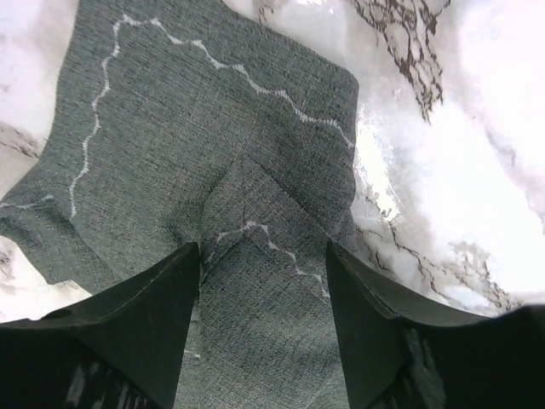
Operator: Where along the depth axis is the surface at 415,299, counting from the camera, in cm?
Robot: It's 8.4 cm away.
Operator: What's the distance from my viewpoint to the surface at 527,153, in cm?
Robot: Somewhere near 15.5 cm.
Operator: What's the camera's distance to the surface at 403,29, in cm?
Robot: Maybe 13.7 cm.
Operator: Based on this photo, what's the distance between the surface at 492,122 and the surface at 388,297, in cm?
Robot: Roughly 11.4 cm in a straight line.
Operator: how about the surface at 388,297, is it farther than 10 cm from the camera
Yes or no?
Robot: no
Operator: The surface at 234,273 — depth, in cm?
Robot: Somewhere near 14.9 cm.
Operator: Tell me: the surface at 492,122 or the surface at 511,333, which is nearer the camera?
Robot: The surface at 511,333.
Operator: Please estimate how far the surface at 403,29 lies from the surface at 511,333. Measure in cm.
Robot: Just about 13.6 cm.
